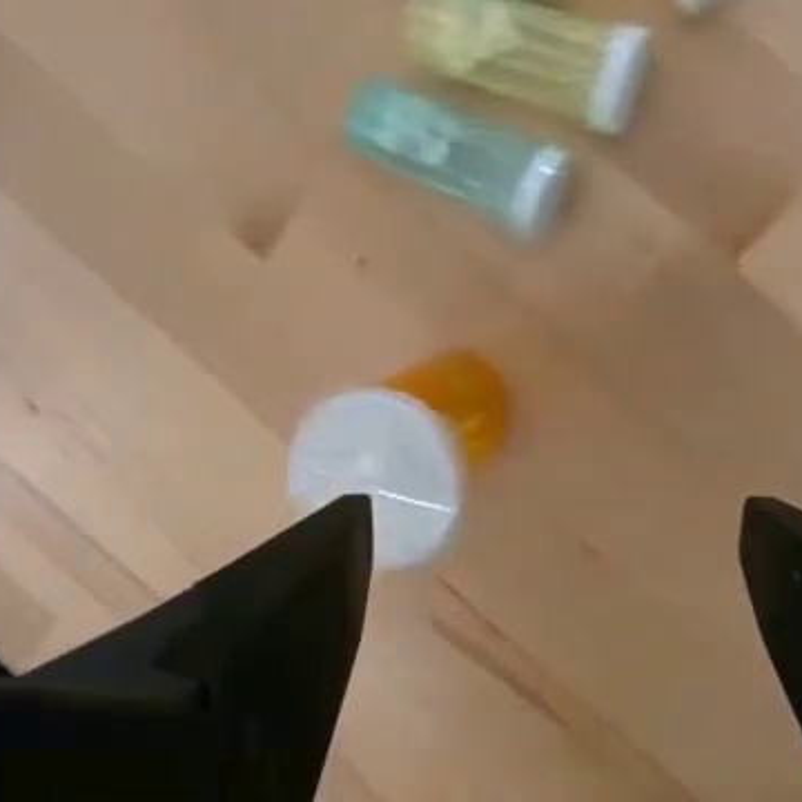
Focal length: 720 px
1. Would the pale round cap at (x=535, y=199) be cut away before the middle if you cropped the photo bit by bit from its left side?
no
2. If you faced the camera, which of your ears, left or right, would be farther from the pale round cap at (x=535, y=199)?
right
